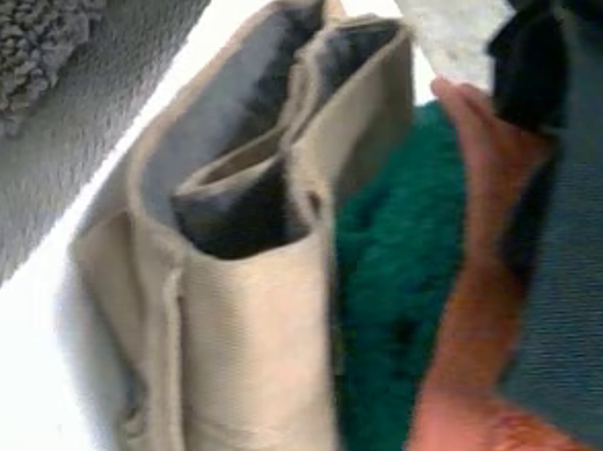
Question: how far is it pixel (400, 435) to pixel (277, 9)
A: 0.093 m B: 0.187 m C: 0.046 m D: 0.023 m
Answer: B

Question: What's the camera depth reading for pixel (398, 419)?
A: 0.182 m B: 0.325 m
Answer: A

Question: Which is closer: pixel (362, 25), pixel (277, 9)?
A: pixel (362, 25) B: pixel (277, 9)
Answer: A

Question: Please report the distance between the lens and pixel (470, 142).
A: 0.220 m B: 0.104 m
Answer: A

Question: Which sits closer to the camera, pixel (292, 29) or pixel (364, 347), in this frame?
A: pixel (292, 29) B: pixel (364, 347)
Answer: B

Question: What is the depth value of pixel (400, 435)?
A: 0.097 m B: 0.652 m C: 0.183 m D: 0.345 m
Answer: C

